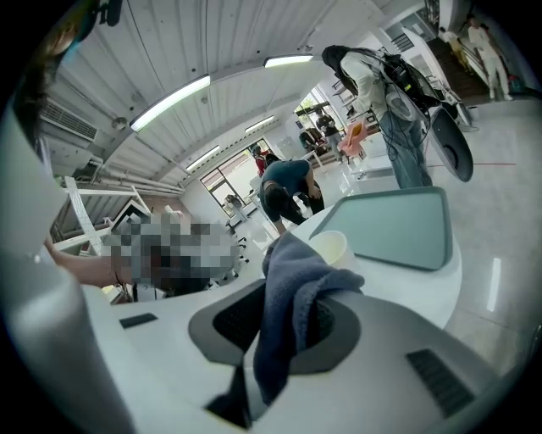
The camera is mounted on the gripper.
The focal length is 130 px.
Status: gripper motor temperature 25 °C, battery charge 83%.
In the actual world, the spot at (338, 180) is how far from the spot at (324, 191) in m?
~0.40 meters

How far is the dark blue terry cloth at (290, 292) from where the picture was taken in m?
~0.08 meters

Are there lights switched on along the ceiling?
Yes, several ceiling lights are switched on.

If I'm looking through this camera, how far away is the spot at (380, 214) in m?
~0.28 meters

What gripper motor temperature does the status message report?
25 °C

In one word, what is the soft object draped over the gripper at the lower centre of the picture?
Cloth

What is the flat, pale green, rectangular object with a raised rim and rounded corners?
It is a tray.

